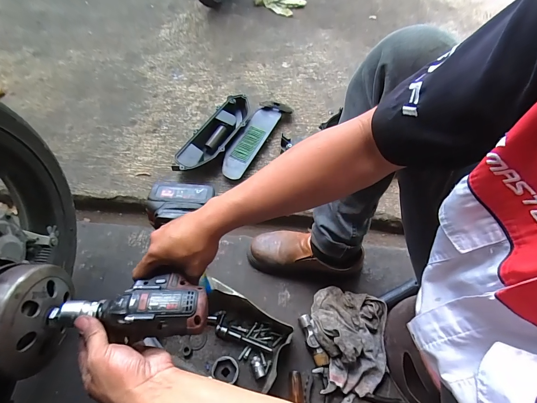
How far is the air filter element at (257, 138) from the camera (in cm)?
94.5
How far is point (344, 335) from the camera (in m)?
0.56
